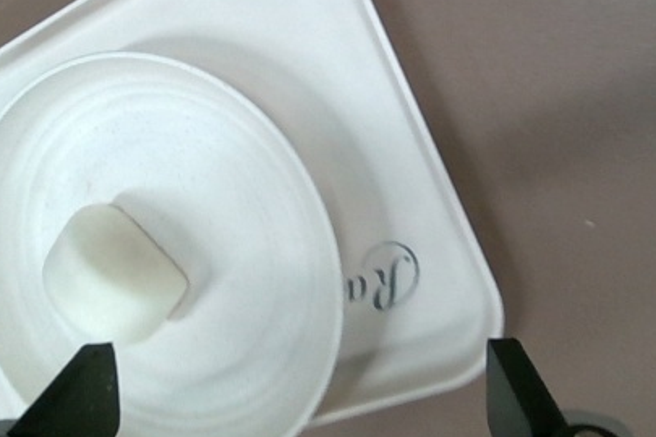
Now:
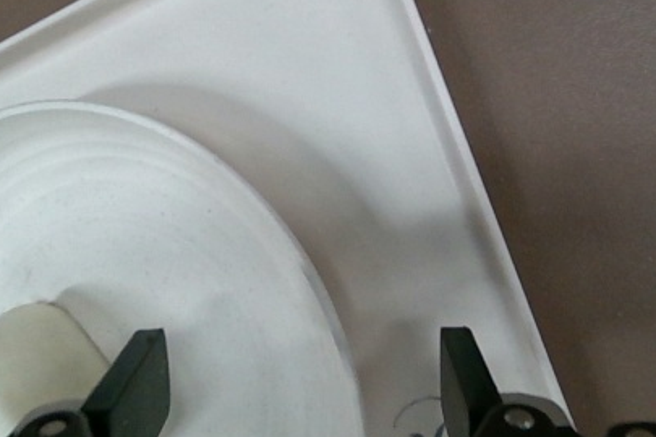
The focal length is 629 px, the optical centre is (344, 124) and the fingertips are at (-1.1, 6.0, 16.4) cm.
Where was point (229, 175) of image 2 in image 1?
[236, 98]
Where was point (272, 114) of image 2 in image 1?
[263, 52]
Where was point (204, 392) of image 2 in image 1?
[227, 257]
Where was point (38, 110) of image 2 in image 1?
[91, 61]
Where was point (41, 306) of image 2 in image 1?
[102, 207]
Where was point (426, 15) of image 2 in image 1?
out of view
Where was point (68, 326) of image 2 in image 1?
[124, 220]
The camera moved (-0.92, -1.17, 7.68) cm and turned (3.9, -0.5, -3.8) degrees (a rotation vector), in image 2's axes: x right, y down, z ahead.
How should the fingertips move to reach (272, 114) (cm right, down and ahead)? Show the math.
Same point in image 1: (263, 52)
Lens distortion: small
Corrected for the turn = (263, 52) rotated by (-3.9, 0.5, 3.8) degrees = (273, 90)
Disparity in y = 90 - 114 = -24 px
Pixels from centre = 90 - 124 = -34 px
Depth = (focal length * move down - pixels from centre * move ahead) / disparity = (629 * (-1.17) - (-34) * 7.68) / (-24) = (-735.93 - (-261.12)) / (-24) = -474.81 / (-24) = 19.8 cm
Right of the camera = (x - centre x) * depth / focal length = (272 - 344) * 19.8 / 629 = -2.3 cm
Down from the camera = (y - centre y) * depth / focal length = (114 - 124) * 19.8 / 629 = -0.3 cm
Offset = (right, down, depth) - fingertips = (-2.3, -0.3, 19.8) - (-1.1, 6.0, 16.4) = (-1.2, -6.3, 3.4) cm
Between the fingers? no
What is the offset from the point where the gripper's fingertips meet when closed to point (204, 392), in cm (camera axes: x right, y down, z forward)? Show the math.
Same point in image 1: (227, 257)
Lens distortion: small
Corrected for the turn = (227, 257) rotated by (-3.9, 0.5, 3.8) degrees = (221, 294)
Disparity in y = 294 - 392 = -98 px
Pixels from centre = 294 - 124 = 170 px
Depth = (focal length * move down - pixels from centre * move ahead) / disparity = (629 * (-1.17) - 170 * 7.68) / (-98) = (-735.93 - 1305.6) / (-98) = -2041.53 / (-98) = 20.8 cm
Right of the camera = (x - centre x) * depth / focal length = (204 - 344) * 20.8 / 629 = -4.6 cm
Down from the camera = (y - centre y) * depth / focal length = (392 - 124) * 20.8 / 629 = 8.9 cm
Offset = (right, down, depth) - fingertips = (-4.6, 8.9, 20.8) - (-1.1, 6.0, 16.4) = (-3.5, 2.9, 4.4) cm
Between the fingers? no
